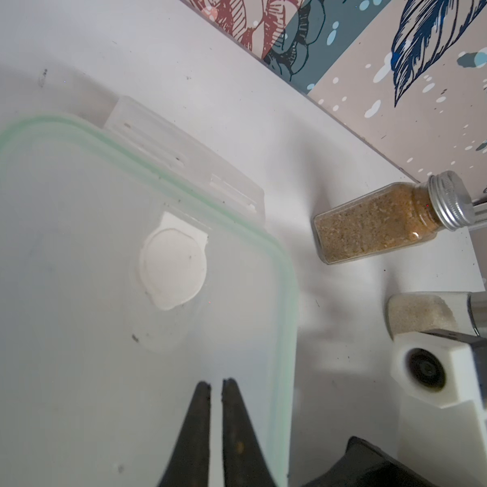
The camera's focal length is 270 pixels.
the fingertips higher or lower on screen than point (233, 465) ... higher
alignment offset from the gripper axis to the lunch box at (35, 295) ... left by 0.090 meters and up by 0.001 meters
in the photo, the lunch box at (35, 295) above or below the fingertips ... above
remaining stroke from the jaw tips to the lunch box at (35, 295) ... 0.049 meters
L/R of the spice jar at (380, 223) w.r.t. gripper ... right
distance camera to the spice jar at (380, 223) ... 0.232 meters
